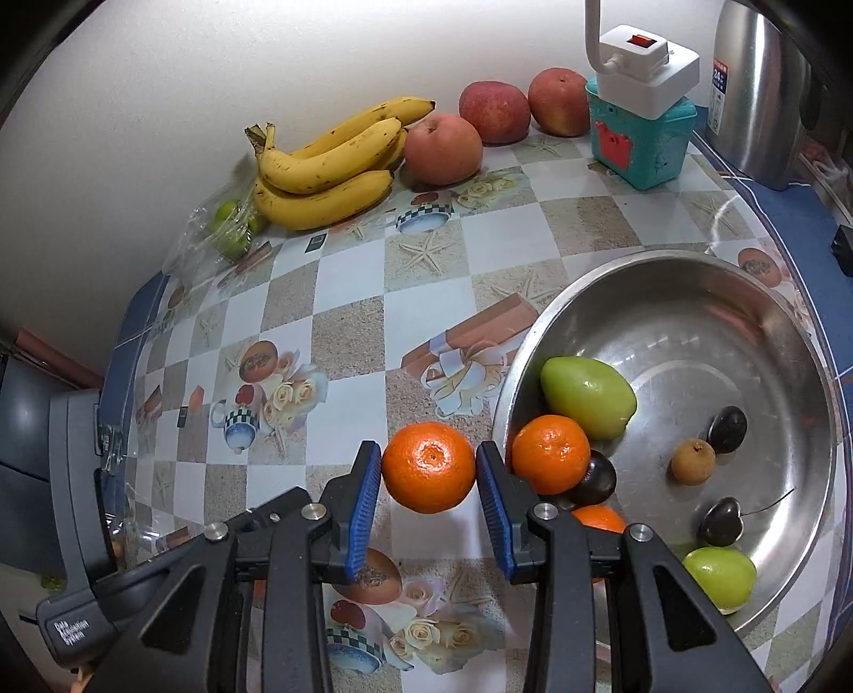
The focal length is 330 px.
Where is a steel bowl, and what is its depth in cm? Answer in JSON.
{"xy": [667, 262], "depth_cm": 15.2}
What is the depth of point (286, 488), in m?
0.219
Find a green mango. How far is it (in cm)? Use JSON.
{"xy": [587, 397], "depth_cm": 14.4}
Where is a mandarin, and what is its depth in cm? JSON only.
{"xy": [428, 467], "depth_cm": 11.5}
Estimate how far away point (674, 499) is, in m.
0.135
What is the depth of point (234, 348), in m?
0.294
